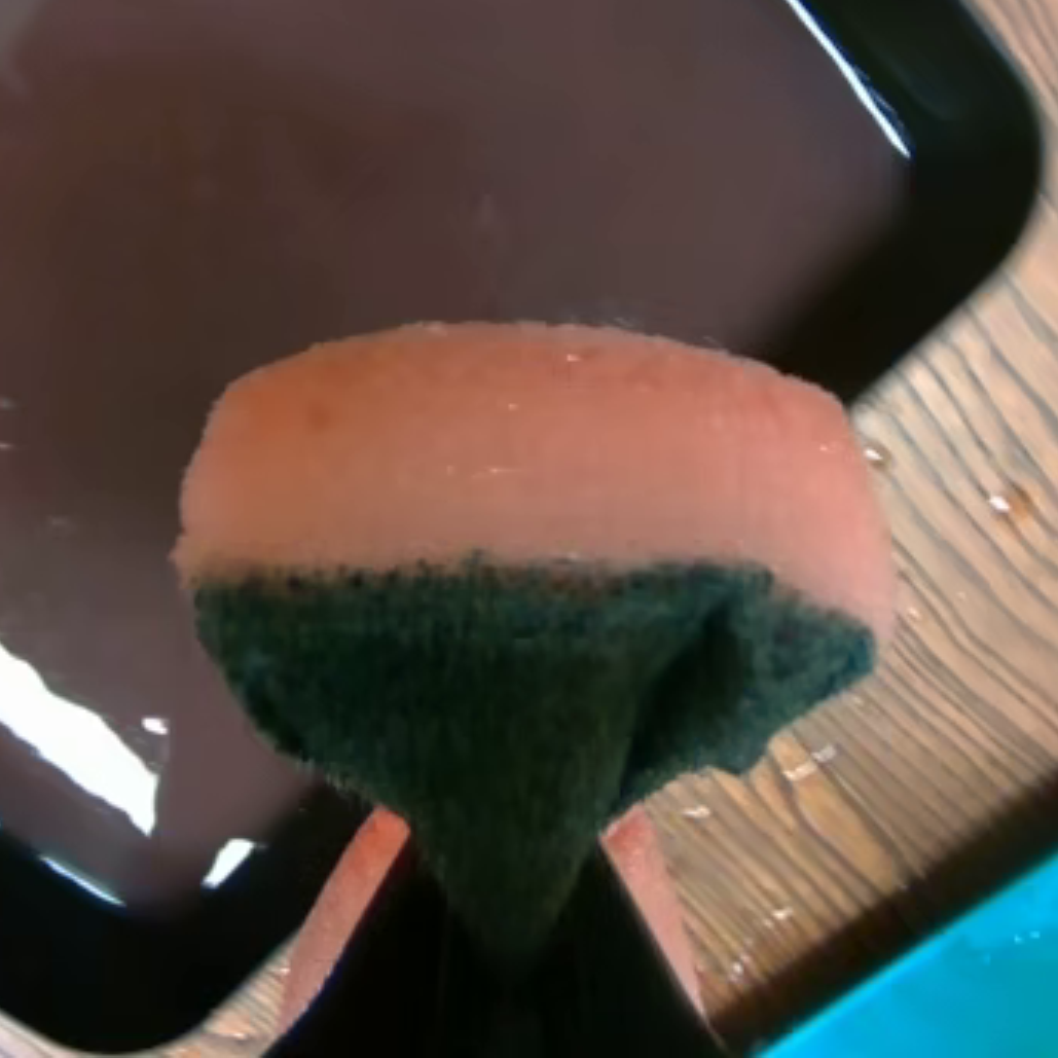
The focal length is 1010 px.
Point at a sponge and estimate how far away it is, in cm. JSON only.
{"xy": [535, 547], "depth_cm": 6.7}
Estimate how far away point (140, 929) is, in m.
0.25
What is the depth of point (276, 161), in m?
0.20
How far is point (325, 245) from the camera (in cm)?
20.6
